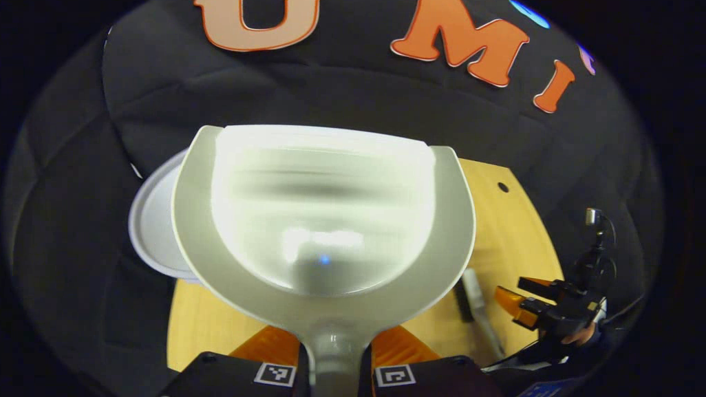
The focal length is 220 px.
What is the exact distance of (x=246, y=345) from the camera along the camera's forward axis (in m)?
0.072

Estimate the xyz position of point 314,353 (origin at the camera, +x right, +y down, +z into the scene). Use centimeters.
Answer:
(-1.6, 8.2, 7.7)

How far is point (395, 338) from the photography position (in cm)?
8.9

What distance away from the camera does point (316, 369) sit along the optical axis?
0.229 feet

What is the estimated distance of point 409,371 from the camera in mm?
56

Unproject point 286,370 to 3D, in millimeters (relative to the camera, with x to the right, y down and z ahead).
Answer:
(-23, 72, 55)

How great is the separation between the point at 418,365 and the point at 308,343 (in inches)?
2.11

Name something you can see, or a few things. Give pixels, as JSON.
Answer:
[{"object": "small broom", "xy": [476, 302]}, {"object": "light wood-grain worktop", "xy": [514, 237]}, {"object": "white garbage bin", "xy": [148, 226]}]

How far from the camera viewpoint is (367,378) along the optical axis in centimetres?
5.9

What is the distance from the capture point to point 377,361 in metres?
0.069

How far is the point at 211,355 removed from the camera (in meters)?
0.053

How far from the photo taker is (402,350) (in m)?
0.077
